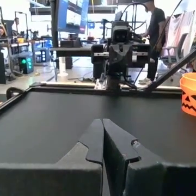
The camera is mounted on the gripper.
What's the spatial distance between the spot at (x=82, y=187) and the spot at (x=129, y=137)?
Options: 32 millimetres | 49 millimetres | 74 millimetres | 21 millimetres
49 millimetres

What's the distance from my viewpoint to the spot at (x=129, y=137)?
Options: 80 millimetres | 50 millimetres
80 millimetres

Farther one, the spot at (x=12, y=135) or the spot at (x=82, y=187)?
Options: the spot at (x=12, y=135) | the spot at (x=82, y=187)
the spot at (x=12, y=135)

